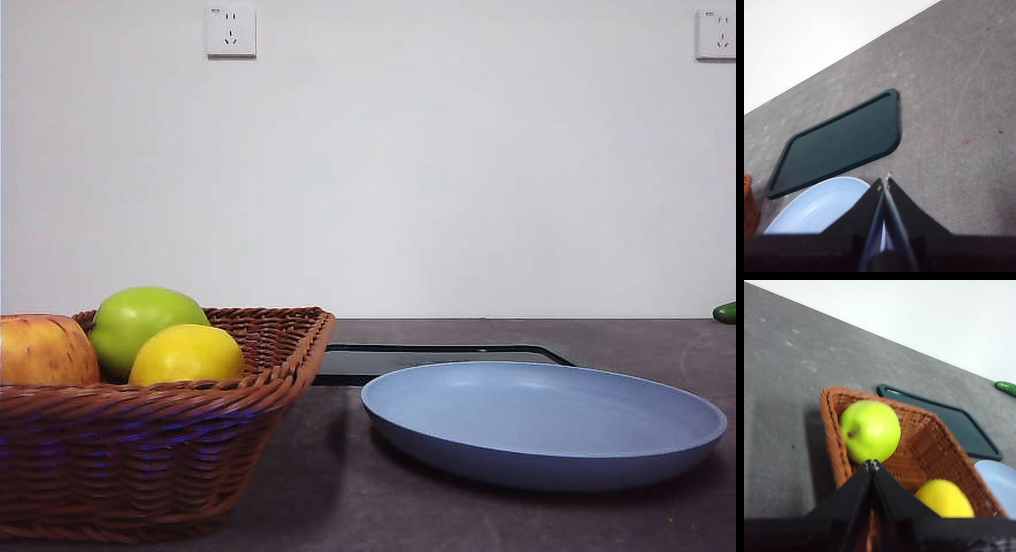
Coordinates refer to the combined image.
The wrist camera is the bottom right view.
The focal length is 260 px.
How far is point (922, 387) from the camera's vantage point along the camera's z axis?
0.655 metres

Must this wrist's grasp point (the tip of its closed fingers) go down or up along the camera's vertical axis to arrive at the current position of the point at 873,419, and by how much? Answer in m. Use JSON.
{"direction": "up", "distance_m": 0.023}

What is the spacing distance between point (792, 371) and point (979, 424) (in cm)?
46.1

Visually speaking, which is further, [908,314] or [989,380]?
[989,380]

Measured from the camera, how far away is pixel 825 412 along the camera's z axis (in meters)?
0.266

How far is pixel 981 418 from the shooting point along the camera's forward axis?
26.97 inches

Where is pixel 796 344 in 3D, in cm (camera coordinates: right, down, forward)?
(-16.3, -14.0, 49.8)

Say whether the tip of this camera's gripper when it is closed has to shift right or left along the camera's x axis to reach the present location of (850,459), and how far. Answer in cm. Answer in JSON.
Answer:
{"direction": "left", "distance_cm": 2.9}

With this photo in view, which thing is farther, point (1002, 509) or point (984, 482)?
point (984, 482)

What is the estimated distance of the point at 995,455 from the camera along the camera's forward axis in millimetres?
531

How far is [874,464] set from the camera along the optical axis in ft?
0.409

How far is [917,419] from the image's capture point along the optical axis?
38.1cm

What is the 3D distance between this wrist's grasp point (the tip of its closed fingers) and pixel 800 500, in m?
0.147

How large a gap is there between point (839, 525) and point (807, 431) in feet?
0.905

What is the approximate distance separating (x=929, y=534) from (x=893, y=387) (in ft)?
1.641

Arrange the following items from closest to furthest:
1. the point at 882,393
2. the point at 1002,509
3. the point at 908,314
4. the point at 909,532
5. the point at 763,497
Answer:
the point at 909,532 → the point at 763,497 → the point at 1002,509 → the point at 882,393 → the point at 908,314

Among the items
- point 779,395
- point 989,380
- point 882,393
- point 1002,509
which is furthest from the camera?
point 989,380

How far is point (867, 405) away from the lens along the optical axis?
0.279 meters

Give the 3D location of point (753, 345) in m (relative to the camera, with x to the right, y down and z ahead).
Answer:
(-0.209, -0.117, 0.422)

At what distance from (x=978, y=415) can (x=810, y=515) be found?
0.679 metres

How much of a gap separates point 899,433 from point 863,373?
283 mm

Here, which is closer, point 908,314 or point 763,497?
point 763,497

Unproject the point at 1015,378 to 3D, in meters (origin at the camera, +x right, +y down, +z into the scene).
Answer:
(0.557, -0.156, 1.086)

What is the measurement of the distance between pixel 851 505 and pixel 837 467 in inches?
5.25

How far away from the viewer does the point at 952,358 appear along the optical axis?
0.963 meters

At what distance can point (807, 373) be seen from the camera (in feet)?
1.430

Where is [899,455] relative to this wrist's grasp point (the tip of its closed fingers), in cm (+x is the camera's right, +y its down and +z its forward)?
(3.1, 2.8, 23.0)
